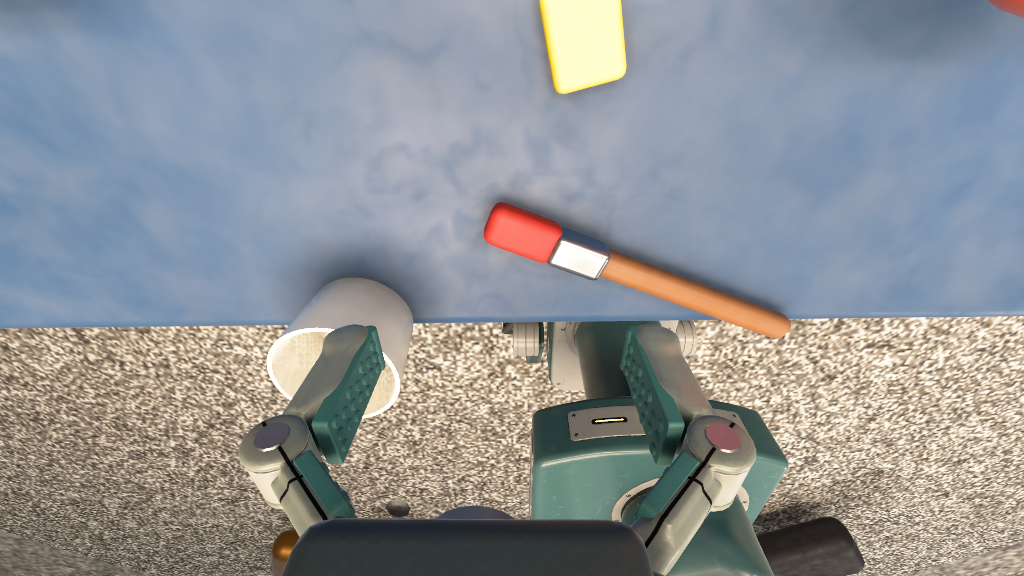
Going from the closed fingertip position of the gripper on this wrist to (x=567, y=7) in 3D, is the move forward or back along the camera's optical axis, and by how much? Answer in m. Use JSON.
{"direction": "forward", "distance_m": 0.081}

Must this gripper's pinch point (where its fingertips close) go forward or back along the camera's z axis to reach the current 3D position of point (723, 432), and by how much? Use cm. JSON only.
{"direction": "back", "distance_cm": 3.6}

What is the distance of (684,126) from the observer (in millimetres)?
242

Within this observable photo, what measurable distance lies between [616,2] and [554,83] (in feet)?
0.15

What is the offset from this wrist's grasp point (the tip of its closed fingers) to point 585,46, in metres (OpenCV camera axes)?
(0.041, -0.141, 0.091)

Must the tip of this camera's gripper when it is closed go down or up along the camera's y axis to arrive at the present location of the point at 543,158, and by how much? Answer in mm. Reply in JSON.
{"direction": "up", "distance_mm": 97}

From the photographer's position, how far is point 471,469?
1910 mm

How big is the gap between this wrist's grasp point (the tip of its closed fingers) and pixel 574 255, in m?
0.16

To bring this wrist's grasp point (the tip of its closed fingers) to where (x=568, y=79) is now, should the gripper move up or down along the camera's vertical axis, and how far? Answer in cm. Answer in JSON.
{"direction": "up", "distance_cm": 12.8}

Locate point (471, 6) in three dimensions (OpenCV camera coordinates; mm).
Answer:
(-21, -145, 210)

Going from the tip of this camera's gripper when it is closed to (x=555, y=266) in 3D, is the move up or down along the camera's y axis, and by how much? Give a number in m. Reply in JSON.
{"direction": "up", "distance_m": 0.031}

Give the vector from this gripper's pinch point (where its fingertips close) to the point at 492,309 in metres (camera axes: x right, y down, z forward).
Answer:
(-0.012, 0.001, 0.200)

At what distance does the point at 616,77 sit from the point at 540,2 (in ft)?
0.18

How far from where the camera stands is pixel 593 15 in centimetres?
20.2

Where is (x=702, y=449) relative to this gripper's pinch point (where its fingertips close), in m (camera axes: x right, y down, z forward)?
(0.040, 0.016, -0.039)

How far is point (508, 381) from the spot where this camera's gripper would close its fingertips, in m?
1.50

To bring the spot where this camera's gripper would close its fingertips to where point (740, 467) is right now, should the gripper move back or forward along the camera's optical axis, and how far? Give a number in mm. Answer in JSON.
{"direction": "back", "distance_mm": 42}

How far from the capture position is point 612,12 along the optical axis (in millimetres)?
202

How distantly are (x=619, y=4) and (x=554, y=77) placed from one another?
0.145ft

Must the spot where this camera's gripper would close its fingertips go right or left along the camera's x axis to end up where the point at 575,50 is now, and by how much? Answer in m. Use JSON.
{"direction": "right", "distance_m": 0.036}
